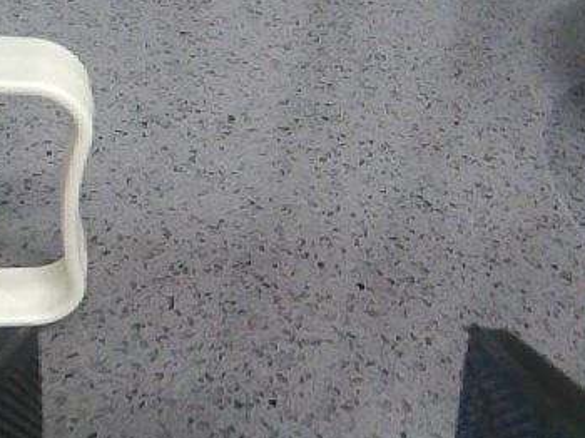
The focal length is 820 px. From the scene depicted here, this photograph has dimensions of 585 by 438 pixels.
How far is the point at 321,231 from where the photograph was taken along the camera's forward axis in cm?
26.5

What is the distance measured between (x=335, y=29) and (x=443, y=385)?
0.188 metres

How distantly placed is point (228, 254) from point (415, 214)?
2.70 inches

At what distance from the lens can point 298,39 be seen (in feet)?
1.149

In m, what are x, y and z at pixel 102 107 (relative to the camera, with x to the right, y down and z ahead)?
(-0.069, -0.040, 0.294)

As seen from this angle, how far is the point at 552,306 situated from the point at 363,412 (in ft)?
0.253

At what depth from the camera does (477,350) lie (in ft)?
0.365

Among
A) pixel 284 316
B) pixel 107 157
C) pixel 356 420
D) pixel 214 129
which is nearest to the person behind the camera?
pixel 356 420

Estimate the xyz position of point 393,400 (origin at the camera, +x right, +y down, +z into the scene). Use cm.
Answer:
(2.7, 4.8, 22.2)

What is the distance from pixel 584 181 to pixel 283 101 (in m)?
0.116

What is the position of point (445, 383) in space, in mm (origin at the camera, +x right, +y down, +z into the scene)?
(42, 45, 229)

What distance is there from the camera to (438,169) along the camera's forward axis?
0.980ft

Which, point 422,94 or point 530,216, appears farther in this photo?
point 422,94

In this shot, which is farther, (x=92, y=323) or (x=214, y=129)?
(x=214, y=129)

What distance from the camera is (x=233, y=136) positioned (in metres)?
0.294

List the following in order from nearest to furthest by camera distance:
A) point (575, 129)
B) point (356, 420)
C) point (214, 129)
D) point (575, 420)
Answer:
point (575, 420) < point (356, 420) < point (214, 129) < point (575, 129)

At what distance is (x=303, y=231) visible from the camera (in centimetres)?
26.3

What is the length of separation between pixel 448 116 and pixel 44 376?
189mm

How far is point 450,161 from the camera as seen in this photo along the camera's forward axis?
0.304 m

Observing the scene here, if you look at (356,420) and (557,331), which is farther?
(557,331)

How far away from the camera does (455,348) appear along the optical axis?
23.9 centimetres

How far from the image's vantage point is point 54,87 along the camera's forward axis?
6.32 inches

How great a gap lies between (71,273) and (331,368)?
0.076 m
